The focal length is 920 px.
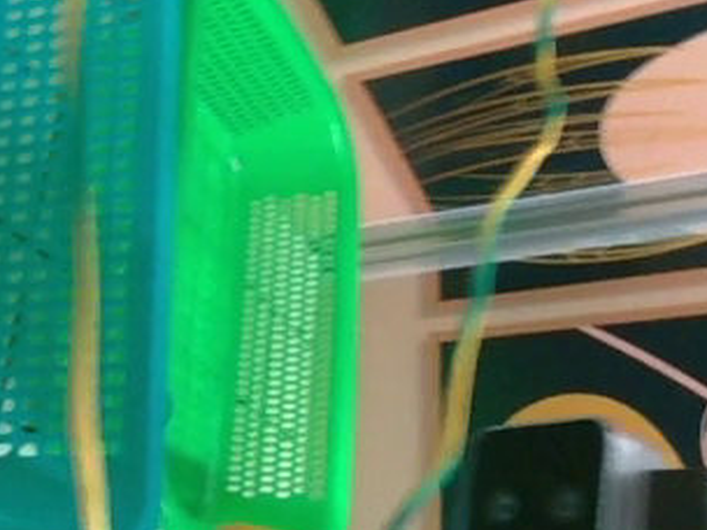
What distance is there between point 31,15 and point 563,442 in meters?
0.38

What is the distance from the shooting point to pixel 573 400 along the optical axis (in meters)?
0.83

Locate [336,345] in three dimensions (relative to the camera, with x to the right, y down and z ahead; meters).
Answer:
(-0.014, 0.059, 0.682)

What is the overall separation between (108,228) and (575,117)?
470 mm

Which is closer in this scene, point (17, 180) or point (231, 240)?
point (17, 180)

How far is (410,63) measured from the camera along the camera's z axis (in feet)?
2.39

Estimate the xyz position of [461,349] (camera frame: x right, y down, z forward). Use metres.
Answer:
(0.099, 0.080, 0.880)

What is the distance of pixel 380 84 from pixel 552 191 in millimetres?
223

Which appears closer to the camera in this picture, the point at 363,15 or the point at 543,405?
the point at 363,15

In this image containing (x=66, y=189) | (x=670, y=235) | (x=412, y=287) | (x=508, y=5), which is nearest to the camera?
(x=66, y=189)

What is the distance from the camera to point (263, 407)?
2.189 ft

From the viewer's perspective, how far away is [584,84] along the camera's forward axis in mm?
750

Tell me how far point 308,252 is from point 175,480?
212 mm

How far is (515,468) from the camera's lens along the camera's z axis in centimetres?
22.9

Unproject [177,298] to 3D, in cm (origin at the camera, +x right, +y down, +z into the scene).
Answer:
(-12.3, 2.4, 63.7)

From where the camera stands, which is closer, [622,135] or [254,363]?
[254,363]

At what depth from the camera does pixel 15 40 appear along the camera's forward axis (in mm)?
476

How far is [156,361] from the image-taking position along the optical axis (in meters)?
0.41

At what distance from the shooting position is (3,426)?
0.41 meters

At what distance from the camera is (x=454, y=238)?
3.012ft

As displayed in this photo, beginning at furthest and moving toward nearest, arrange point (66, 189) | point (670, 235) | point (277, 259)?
point (670, 235)
point (277, 259)
point (66, 189)

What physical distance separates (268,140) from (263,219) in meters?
0.06

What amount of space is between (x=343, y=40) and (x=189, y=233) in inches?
7.34
